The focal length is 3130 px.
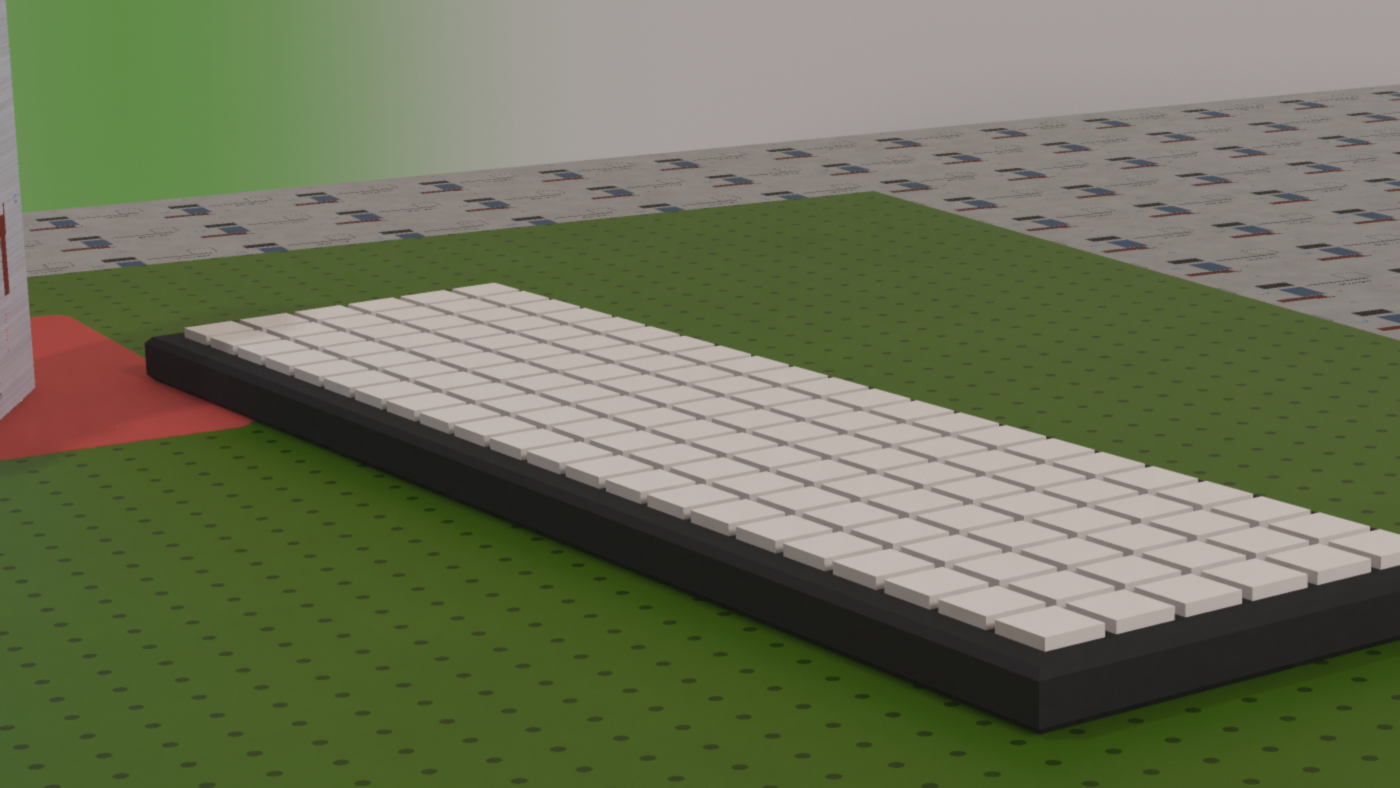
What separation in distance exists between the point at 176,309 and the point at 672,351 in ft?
0.813

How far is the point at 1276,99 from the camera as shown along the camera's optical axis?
6.483 metres

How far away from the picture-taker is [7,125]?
942mm

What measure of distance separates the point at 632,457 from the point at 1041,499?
0.370 feet

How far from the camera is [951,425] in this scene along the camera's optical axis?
816mm

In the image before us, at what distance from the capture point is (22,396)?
953 millimetres

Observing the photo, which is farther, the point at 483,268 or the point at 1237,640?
the point at 483,268

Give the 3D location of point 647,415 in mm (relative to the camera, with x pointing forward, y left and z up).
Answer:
(837, 14, -6)

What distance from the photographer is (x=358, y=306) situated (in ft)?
3.275

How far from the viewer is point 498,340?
940 millimetres

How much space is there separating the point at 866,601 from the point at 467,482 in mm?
170

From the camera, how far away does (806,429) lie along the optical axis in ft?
2.679

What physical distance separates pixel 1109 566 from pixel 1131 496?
64 mm

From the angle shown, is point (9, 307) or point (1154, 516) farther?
point (9, 307)

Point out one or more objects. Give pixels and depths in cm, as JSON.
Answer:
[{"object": "keyboard", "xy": [816, 500], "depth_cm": 74.5}]

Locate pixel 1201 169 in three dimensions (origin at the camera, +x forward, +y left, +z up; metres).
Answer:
(5.600, -0.896, 0.401)

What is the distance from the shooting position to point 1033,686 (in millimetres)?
624

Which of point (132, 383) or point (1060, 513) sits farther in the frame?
point (132, 383)
